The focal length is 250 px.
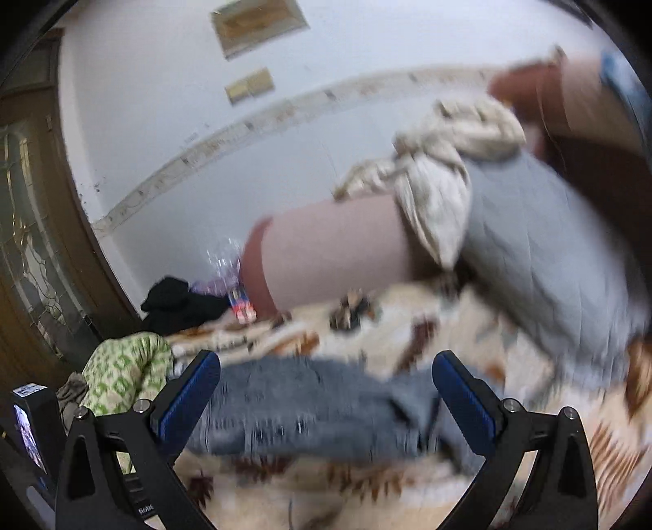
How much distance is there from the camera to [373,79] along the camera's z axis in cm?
62.2

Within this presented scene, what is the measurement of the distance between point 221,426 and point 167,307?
53.5cm

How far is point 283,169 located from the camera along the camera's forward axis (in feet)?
2.616

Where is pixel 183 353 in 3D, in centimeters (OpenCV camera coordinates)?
(-38.8, 20.6, 58.7)

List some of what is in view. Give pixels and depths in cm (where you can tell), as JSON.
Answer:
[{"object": "jeans", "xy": [309, 408], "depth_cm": 35.0}, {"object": "wooden door", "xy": [36, 228]}]

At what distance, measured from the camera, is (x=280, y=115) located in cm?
70.2

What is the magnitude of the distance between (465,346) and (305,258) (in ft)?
1.439

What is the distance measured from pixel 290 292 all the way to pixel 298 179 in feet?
1.341

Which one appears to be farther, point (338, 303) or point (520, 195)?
point (338, 303)

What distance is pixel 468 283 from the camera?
19.68 inches

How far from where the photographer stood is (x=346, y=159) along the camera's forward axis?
0.770 meters

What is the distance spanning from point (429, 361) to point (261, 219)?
698 mm

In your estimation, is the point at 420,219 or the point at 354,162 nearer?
the point at 420,219

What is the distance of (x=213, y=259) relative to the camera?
798 millimetres

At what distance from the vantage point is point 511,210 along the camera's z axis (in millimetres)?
383

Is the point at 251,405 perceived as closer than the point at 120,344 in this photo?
Yes

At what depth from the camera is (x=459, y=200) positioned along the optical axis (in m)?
0.434

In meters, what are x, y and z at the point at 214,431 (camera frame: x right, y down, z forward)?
(-0.179, 0.251, 0.324)
